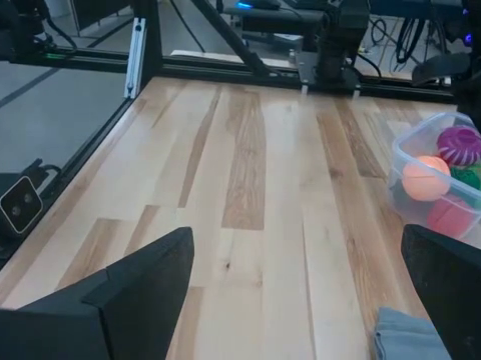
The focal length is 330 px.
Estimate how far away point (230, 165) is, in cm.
44.0
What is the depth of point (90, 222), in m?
0.336
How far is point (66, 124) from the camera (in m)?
2.120
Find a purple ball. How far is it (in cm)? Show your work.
Pixel: (461, 143)
Edge pixels: (444, 130), (475, 161)
Size in pixels = sqrt((475 - 444)**2 + (161 - 130)**2) = 44 px
Physical size ~ 5.3 cm
Distance = focal length * physical size / size in pixels = 330 * 5.3 / 44 = 39.8 cm
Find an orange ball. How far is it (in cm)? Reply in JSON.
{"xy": [425, 186], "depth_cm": 33.9}
